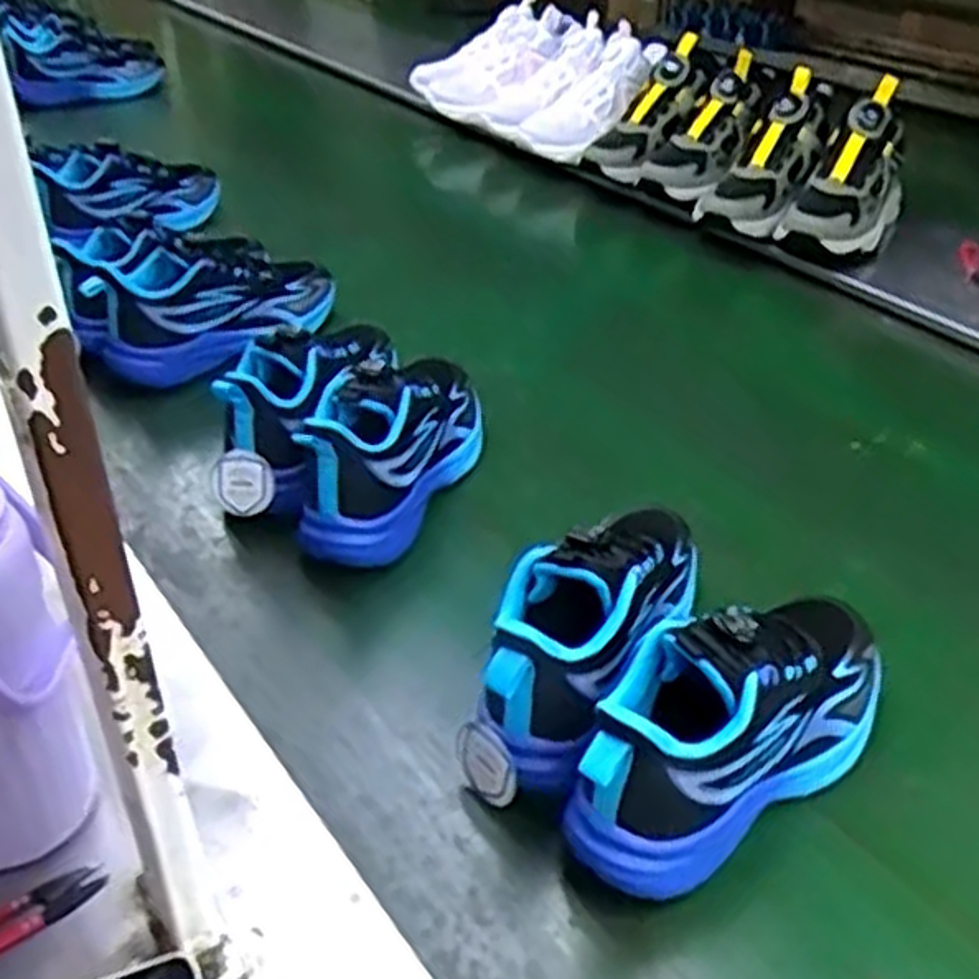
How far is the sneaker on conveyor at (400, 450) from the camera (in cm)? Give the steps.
Endpoints: (388, 366), (388, 566)
True size ~ 15.7 cm
Size in pixels = 566 - 366 = 200 px
Focal length ~ 1090 px
Distance = focal length * true size / size in pixels = 1090 * 15.7 / 200 = 85.6 cm
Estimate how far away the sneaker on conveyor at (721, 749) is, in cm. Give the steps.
Endpoints: (565, 842), (861, 617)
True size ~ 20.4 cm
Size in pixels = sqrt((861 - 565)**2 + (842 - 617)**2) = 372 px
Distance = focal length * true size / size in pixels = 1090 * 20.4 / 372 = 59.8 cm
